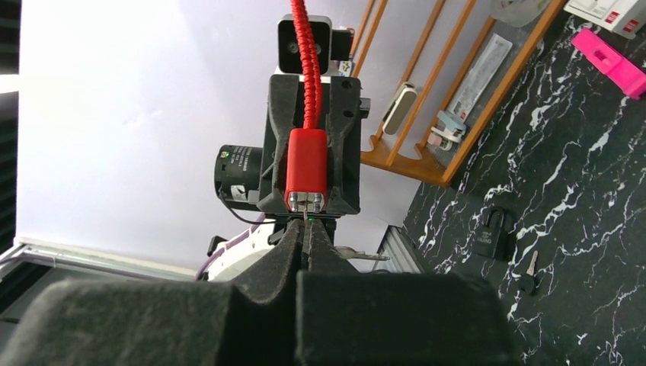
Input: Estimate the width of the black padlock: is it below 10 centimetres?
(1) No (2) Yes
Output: 2
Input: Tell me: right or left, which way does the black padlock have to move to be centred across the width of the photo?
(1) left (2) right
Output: 1
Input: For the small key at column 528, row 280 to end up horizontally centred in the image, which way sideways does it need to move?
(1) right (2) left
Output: 2
